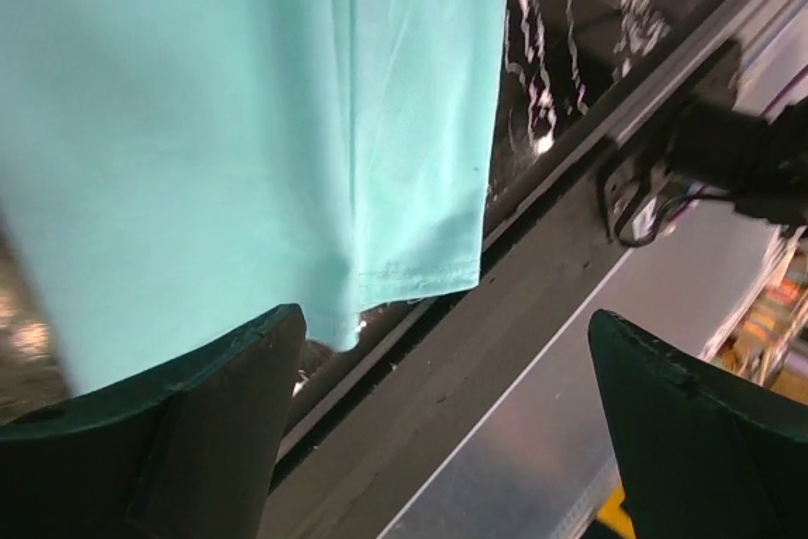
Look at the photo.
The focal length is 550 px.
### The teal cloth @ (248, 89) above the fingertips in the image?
yes

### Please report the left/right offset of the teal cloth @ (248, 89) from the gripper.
left 70mm

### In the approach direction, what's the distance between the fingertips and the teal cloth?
about 82mm

